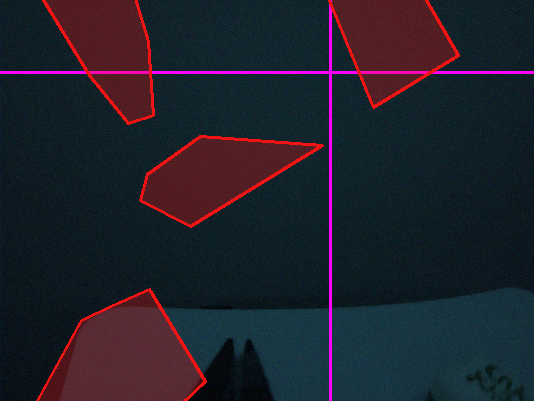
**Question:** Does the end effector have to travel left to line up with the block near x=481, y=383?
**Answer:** no

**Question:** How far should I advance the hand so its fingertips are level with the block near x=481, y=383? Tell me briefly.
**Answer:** 17.5 centimeters.

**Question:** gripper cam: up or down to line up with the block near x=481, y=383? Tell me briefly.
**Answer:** Direction: down.

